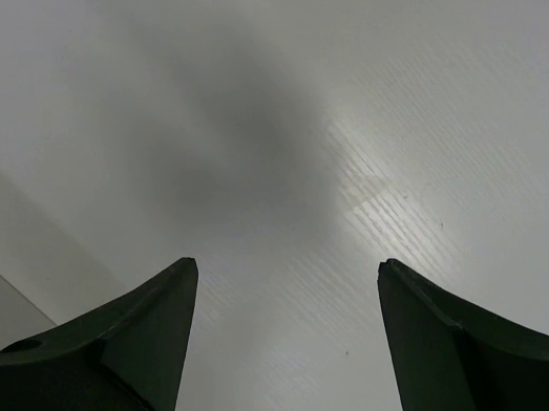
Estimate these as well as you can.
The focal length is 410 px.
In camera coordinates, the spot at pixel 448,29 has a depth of 9.5 inches.
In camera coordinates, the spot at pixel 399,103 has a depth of 9.9 inches.
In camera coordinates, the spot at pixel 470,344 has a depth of 2.9 inches.
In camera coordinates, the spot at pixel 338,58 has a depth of 9.8 inches.
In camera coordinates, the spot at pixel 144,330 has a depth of 3.8 inches.
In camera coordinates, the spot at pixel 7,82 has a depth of 10.3 inches.
